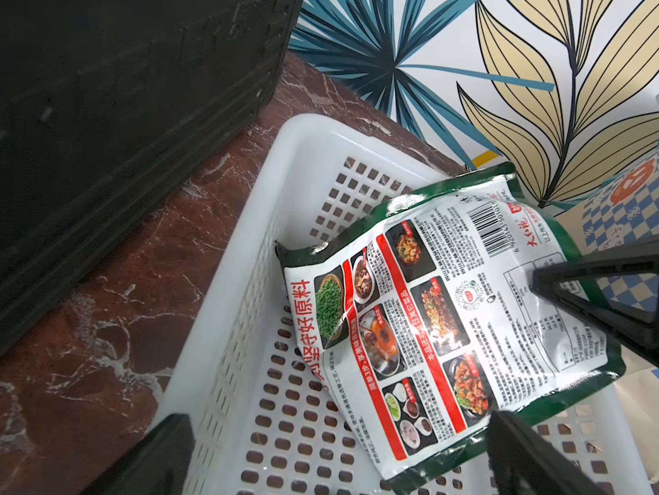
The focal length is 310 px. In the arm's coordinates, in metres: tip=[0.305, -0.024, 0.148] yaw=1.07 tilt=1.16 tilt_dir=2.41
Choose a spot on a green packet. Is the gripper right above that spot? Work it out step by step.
Green packet: at (430, 340)
Spot straight below the gripper: (239, 456)
Error right in the picture ≈ 0.098 m
Error up in the picture ≈ 0.060 m
Picture right, in the arm's axes = (cos(yaw), sin(yaw)) = (cos(1.07), sin(1.07)) = (0.480, 0.877)
Picture up, in the arm's axes = (-sin(yaw), cos(yaw)) = (-0.877, 0.480)
Move = error right × picture right + error up × picture up = 0.098 × (0.480, 0.877) + 0.060 × (-0.877, 0.480) = (-0.006, 0.115) m
Target = tip + move = (0.305, -0.024) + (-0.006, 0.115) = (0.299, 0.091) m
Length of the move = √((-0.006)² + 0.115²) = 0.115 m
Lined up (within 0.02 m)? 0.115 ≥ 0.02, so no
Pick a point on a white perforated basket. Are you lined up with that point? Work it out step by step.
White perforated basket: at (279, 454)
Spot straight below the gripper: (239, 456)
Error right in the picture ≈ 0.024 m
Error up in the picture ≈ 0.002 m
Picture right, in the arm's axes = (cos(yaw), sin(yaw)) = (cos(1.07), sin(1.07)) = (0.480, 0.877)
Picture up, in the arm's axes = (-sin(yaw), cos(yaw)) = (-0.877, 0.480)
Move = error right × picture right + error up × picture up = 0.024 × (0.480, 0.877) + 0.002 × (-0.877, 0.480) = (0.010, 0.022) m
Target = tip + move = (0.305, -0.024) + (0.010, 0.022) = (0.315, -0.002) m
Length of the move = √(0.010² + 0.022²) = 0.024 m
Lined up (within 0.02 m)? 0.024 ≥ 0.02, so no
